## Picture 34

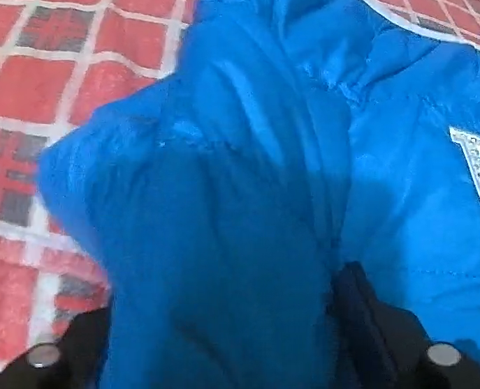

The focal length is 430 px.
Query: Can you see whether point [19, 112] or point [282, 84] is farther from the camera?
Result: point [19, 112]
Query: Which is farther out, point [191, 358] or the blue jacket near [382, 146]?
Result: blue jacket near [382, 146]
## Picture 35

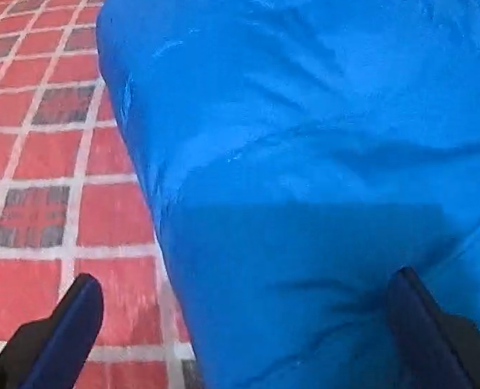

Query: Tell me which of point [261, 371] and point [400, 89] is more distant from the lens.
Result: point [400, 89]
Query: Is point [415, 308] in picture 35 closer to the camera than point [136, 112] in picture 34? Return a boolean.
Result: true
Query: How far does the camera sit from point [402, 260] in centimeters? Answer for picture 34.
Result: 12.4
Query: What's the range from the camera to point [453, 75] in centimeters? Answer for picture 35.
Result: 15.2
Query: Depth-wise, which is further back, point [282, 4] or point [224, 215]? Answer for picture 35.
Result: point [282, 4]
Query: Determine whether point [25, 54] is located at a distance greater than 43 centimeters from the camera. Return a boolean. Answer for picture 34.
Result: false
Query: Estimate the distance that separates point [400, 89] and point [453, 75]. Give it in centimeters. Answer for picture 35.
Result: 2.7
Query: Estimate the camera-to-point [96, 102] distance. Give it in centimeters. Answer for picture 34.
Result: 18.5
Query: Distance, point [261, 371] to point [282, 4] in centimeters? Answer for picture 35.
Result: 15.4
